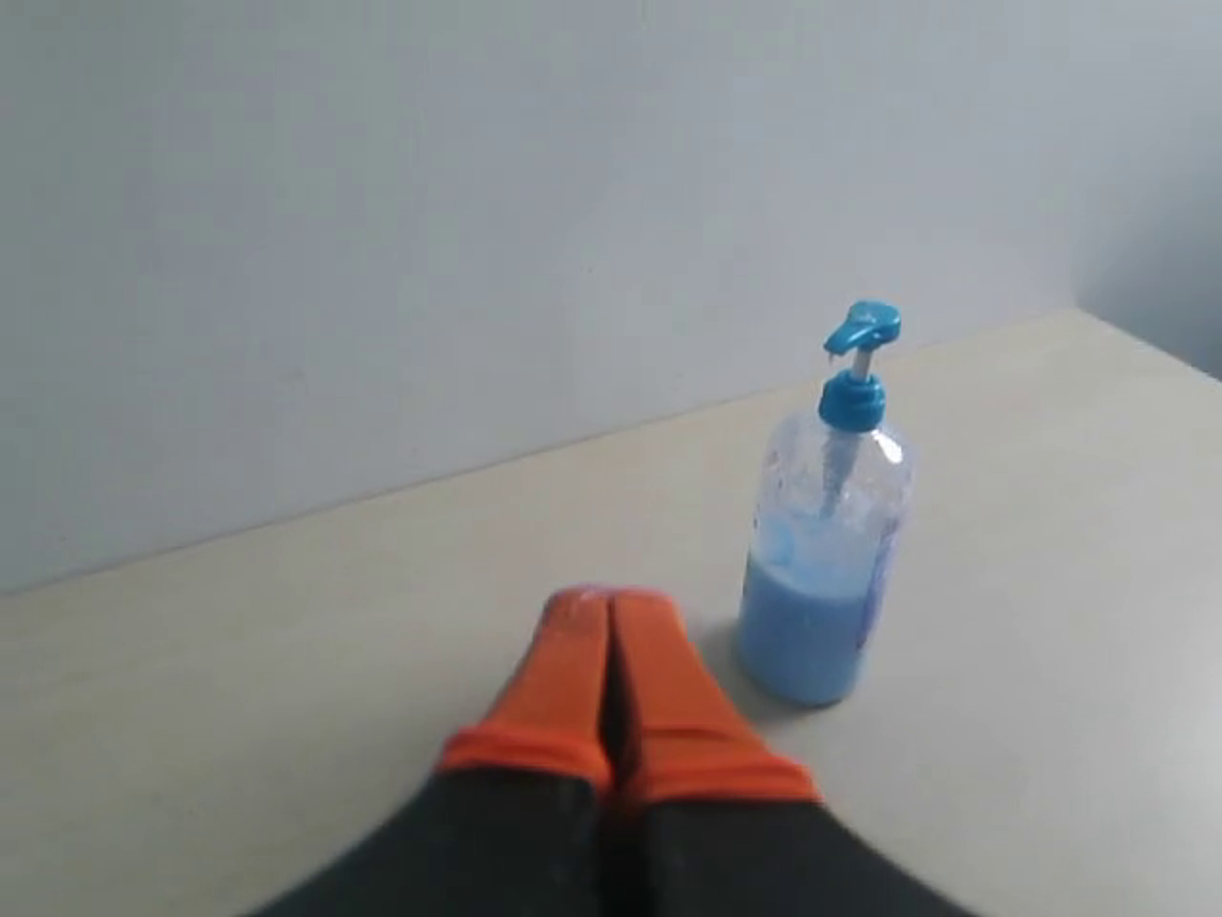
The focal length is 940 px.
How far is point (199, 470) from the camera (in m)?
0.674
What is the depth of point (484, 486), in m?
0.771
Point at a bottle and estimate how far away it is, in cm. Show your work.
Position in the image: (837, 472)
Opposite edges: (760, 489), (904, 514)
Size in pixels = sqrt((904 - 760)**2 + (514 - 489)**2) = 146 px
Real size ~ 8.1 cm
Distance from the camera = focal length * real size / size in pixels = 940 * 8.1 / 146 = 52.2 cm
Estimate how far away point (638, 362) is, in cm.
81.5
